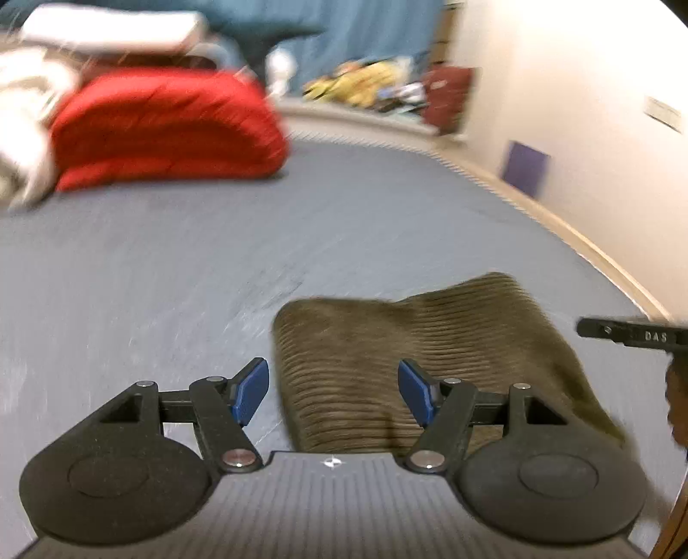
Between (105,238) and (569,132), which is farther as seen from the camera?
(569,132)

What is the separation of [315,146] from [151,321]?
3.216ft

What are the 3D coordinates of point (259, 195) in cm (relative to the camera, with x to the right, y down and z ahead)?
(-15.7, -18.8, 61.5)

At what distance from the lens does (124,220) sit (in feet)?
1.489

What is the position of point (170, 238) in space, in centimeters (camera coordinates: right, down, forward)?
(-25.2, -7.6, 43.5)

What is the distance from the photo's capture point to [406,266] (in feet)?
1.597

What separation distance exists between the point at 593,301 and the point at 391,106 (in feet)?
4.245

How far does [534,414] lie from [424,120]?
1.723 meters

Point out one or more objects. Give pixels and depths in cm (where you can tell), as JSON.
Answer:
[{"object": "wall", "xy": [581, 108], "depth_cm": 99.4}, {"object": "folded red blanket", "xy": [164, 129], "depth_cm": 56.4}, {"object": "grey mattress", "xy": [172, 267], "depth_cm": 38.0}, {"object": "olive-brown corduroy pants", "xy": [422, 344]}]

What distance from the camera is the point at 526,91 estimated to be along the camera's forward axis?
126.6 centimetres

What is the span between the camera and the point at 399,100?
4.498 feet

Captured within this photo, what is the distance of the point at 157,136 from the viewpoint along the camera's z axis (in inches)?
22.49

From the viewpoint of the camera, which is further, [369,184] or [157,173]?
[369,184]

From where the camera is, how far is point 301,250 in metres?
0.466

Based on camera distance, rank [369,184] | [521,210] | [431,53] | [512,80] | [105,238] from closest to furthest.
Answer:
[105,238]
[369,184]
[521,210]
[512,80]
[431,53]

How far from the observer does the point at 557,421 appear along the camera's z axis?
6.8 centimetres

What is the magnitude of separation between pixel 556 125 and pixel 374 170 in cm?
111.4

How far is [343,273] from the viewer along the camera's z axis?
437mm
